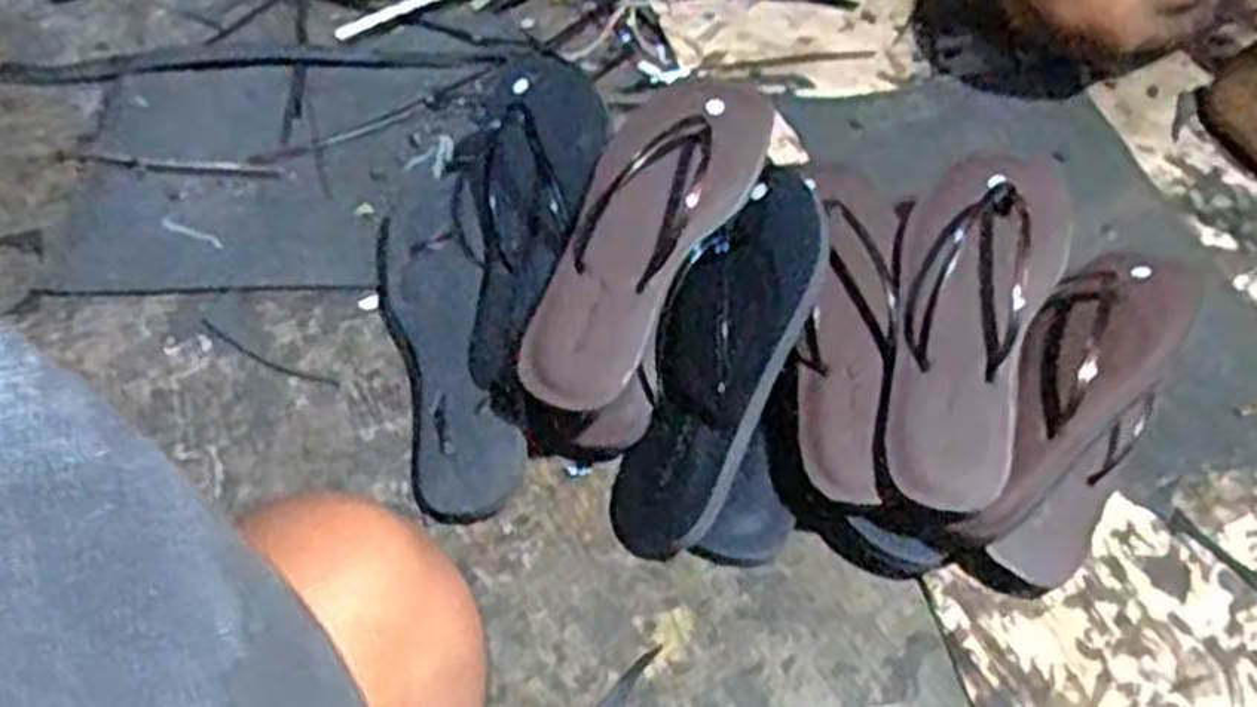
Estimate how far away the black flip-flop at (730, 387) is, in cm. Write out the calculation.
Endpoints: (799, 171), (633, 555)
Actual size ≈ 25.9 cm
Size in the image = sqrt((799 - 633)^2 + (555 - 171)^2) = 418 px
Focal length ≈ 1070 px
Distance from the camera = focal length * actual size / size in the image = 1070 * 25.9 / 418 = 66.3 cm
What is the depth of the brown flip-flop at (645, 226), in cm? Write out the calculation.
Endpoints: (733, 82), (540, 401)
Actual size ≈ 23.4 cm
Size in the image = sqrt((733 - 540)^2 + (401 - 82)^2) = 373 px
Distance from the camera = focal length * actual size / size in the image = 1070 * 23.4 / 373 = 67.1 cm
